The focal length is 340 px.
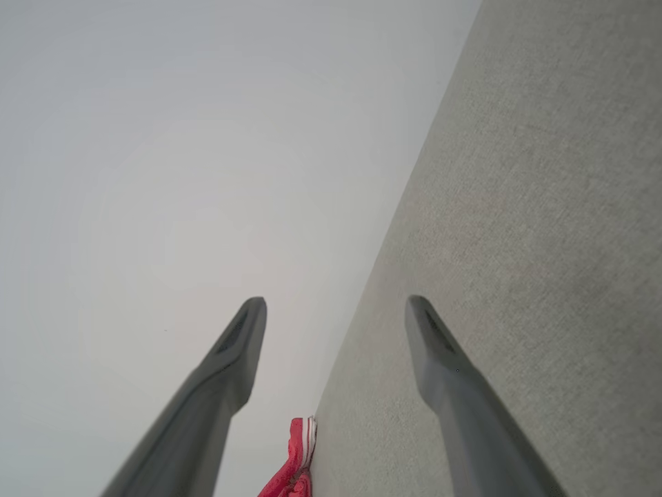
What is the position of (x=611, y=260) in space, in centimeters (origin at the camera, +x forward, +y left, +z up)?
(14.0, -11.7, -0.5)

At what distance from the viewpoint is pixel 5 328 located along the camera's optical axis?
2.085 feet

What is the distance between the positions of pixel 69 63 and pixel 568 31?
1.878ft

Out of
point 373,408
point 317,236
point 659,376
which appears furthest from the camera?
point 317,236

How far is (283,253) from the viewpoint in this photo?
0.614m

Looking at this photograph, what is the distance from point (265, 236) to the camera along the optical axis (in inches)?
23.53

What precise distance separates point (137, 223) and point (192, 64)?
264 mm

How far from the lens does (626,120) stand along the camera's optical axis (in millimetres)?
144

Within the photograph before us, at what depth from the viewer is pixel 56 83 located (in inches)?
17.91

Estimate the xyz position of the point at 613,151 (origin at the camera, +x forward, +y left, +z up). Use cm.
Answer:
(14.7, -12.5, 4.3)

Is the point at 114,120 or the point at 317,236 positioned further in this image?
the point at 317,236

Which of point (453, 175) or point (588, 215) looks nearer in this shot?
point (588, 215)

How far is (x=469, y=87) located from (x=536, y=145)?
126 mm

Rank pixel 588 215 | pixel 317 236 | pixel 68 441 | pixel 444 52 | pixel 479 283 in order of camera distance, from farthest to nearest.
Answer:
pixel 68 441 → pixel 317 236 → pixel 444 52 → pixel 479 283 → pixel 588 215

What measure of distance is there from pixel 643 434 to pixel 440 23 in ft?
1.662

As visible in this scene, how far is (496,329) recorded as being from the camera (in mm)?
196

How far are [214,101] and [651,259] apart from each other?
52.4 centimetres

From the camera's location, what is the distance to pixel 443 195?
0.292m

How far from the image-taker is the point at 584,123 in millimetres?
164

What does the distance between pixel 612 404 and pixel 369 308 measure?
326 mm

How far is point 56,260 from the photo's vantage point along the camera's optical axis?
57.0 centimetres

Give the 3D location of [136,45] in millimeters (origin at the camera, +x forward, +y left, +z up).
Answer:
(454, 268, 280)

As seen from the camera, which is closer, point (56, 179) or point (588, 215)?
point (588, 215)
